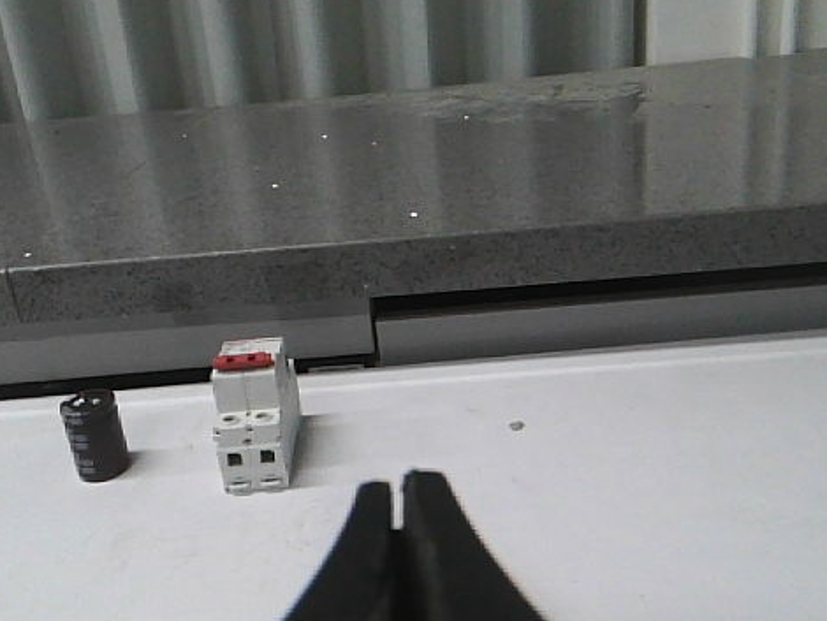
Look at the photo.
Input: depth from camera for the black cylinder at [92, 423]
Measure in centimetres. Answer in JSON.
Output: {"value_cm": 48.6}
